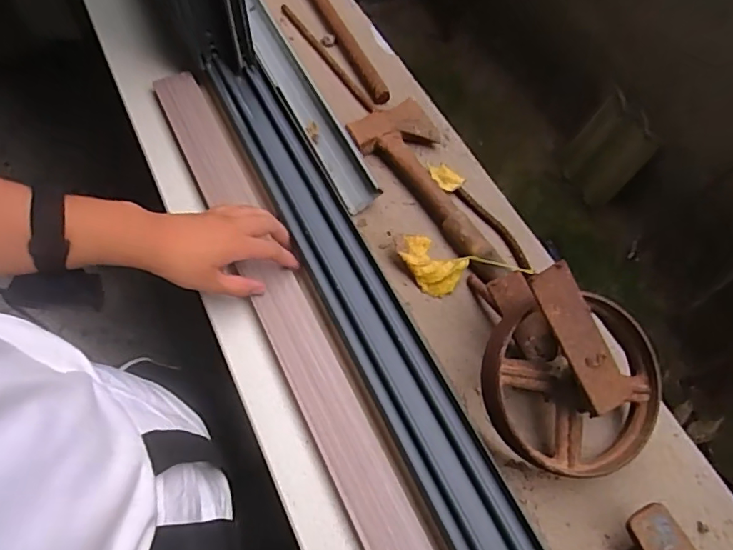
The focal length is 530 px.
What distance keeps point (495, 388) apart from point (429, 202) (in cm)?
26.7

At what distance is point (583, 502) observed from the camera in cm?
50.5

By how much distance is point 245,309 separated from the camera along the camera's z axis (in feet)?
1.865

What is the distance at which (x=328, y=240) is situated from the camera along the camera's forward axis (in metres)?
0.610

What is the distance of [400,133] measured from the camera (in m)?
0.700

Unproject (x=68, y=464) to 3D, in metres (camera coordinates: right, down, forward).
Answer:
(-0.163, 0.104, 0.298)

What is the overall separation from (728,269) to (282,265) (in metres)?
2.150

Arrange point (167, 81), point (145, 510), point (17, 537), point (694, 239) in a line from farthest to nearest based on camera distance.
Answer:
point (694, 239) > point (167, 81) > point (145, 510) > point (17, 537)

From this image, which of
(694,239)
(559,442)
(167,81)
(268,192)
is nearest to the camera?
(559,442)

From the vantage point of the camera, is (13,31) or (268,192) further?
(13,31)

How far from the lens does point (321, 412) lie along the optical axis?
52.6cm

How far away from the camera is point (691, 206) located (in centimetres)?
216.5

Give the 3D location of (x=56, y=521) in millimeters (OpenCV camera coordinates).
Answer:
(-154, 122, 270)

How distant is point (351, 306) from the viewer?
1.876 ft

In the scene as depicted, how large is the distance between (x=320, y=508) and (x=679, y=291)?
226.4 centimetres

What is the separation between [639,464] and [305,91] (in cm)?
62.8

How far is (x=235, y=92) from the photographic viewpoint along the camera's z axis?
71.6 centimetres

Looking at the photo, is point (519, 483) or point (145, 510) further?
point (519, 483)

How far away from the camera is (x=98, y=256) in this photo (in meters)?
0.483

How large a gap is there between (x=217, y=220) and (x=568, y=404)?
391 millimetres

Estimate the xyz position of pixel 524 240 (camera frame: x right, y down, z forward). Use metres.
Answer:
(0.212, -0.047, 0.695)

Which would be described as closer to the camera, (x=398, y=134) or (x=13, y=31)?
(x=398, y=134)

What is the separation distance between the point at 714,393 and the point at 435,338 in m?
2.012
